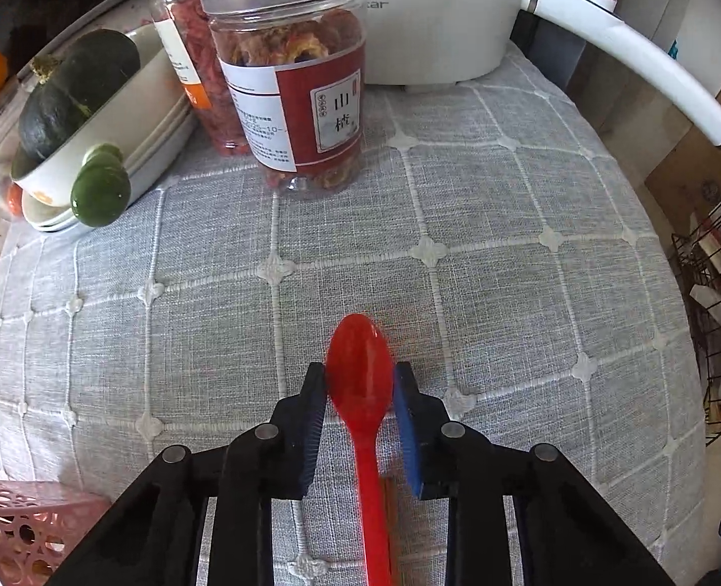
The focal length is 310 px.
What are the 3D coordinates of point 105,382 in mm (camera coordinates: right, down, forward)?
(-136, 48, 119)

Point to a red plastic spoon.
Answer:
[363, 396]

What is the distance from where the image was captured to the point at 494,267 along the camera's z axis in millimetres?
138

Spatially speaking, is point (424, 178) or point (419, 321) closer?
point (419, 321)

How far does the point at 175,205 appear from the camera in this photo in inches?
5.95

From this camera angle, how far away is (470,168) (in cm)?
15.7

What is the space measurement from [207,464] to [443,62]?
22.5 centimetres

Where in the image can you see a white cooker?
[447,12]

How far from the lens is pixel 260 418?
0.118m

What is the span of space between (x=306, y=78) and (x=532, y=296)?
133mm

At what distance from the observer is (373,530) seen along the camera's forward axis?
0.094m

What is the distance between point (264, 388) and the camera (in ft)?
0.401

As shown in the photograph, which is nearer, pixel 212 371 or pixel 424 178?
pixel 212 371

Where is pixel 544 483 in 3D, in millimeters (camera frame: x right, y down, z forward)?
(43, 45, 53)

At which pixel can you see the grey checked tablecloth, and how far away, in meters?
(471,265), 0.139 meters

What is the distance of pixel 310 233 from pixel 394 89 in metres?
0.125

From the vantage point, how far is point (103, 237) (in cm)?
14.4

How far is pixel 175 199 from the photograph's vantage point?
0.500 ft

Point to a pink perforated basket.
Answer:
[20,533]

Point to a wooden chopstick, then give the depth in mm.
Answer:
[389,508], 104 mm

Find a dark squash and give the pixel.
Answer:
(79,93)

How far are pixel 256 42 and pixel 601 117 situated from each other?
0.532m
